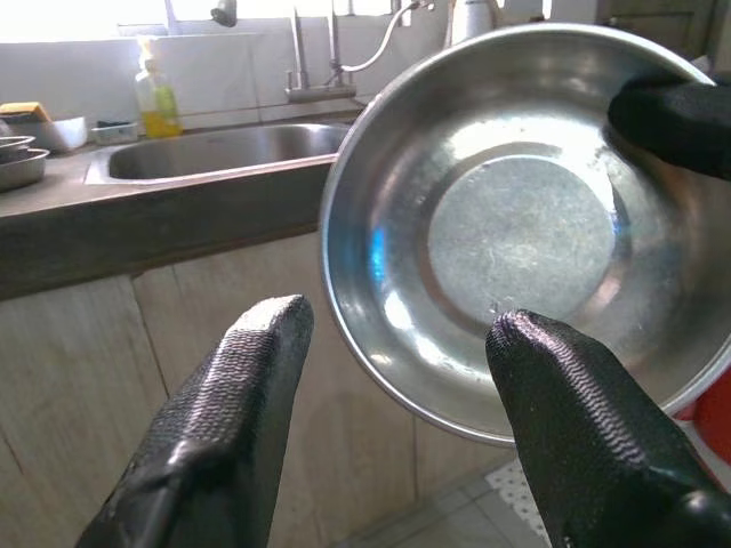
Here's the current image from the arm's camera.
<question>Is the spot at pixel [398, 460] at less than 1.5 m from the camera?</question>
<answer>Yes</answer>
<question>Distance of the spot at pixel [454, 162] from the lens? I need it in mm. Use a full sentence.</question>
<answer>Seen from the camera, the spot at pixel [454, 162] lies at a depth of 194 mm.</answer>
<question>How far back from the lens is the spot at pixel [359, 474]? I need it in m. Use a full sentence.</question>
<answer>In camera coordinates, the spot at pixel [359, 474] has a depth of 0.859 m.</answer>
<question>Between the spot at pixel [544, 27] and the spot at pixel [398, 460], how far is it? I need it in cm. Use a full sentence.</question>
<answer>The distance from the spot at pixel [398, 460] to the spot at pixel [544, 27] is 86.0 cm.</answer>
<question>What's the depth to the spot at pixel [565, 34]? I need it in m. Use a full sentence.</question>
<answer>The spot at pixel [565, 34] appears at a camera distance of 0.159 m.</answer>
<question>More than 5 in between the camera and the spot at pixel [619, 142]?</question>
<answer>Yes</answer>
